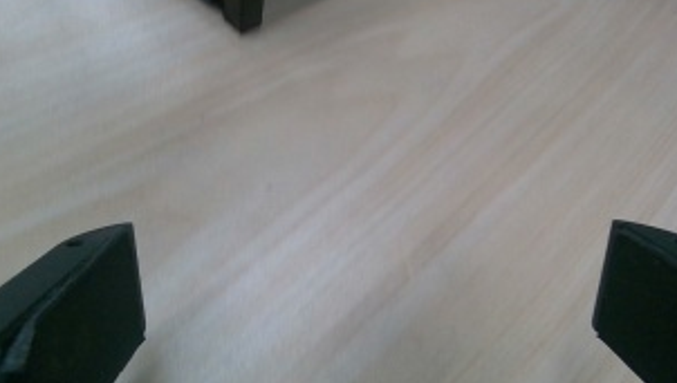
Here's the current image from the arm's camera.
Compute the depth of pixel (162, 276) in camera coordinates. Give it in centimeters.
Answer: From where the picture was taken, pixel (162, 276) is about 12.9 centimeters away.
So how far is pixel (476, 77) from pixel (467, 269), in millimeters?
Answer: A string stretched from pixel (476, 77) to pixel (467, 269) would measure 95 millimeters.
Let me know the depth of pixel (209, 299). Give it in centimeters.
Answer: Looking through the camera, pixel (209, 299) is about 12.7 centimeters away.
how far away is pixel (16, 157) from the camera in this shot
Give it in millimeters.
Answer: Looking through the camera, pixel (16, 157) is about 142 millimeters away.
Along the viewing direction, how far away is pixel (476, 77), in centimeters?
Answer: Pixel (476, 77) sits 20.8 centimeters from the camera.
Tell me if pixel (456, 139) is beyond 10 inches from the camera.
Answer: no
